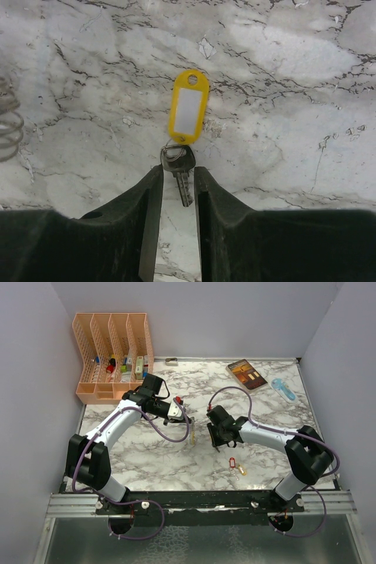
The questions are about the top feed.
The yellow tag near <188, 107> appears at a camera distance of 14.8 centimeters.
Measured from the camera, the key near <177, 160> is 16.4 centimeters away.
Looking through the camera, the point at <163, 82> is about 14.5 centimeters away.
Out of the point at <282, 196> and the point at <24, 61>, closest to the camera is the point at <24, 61>.
